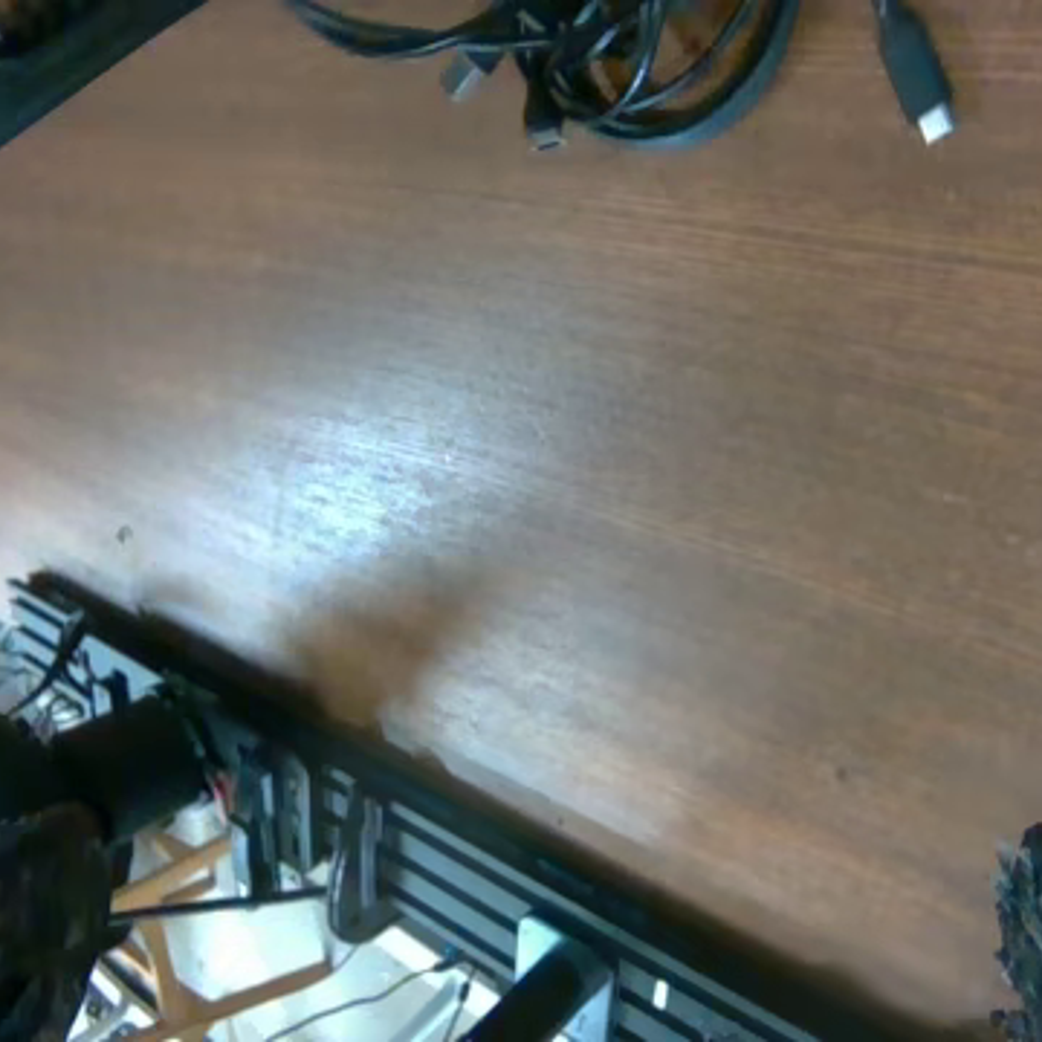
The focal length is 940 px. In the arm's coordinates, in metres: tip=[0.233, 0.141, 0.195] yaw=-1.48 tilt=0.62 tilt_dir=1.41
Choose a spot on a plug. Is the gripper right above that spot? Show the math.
Plug: at (910, 59)
Spot straight below the gripper: (995, 476)
Offset right in the picture: about -0.030 m
Offset up in the picture: about 0.106 m
Picture right, in the arm's axes = (cos(yaw), sin(yaw)) = (cos(-1.48), sin(-1.48)) = (0.091, -0.996)
Picture up, in the arm's axes = (-sin(yaw), cos(yaw)) = (0.996, 0.091)
Move = offset right * picture right + offset up * picture up = -0.030 * (0.091, -0.996) + 0.106 * (0.996, 0.091) = (0.103, 0.040) m
New position = tip + move = (0.233, 0.141) + (0.103, 0.040) = (0.336, 0.181) m
Distance to move = sqrt(0.103^2 + 0.040^2) = 0.110 m
Lined up (within 0.02 m)? 0.110 >= 0.02, so no
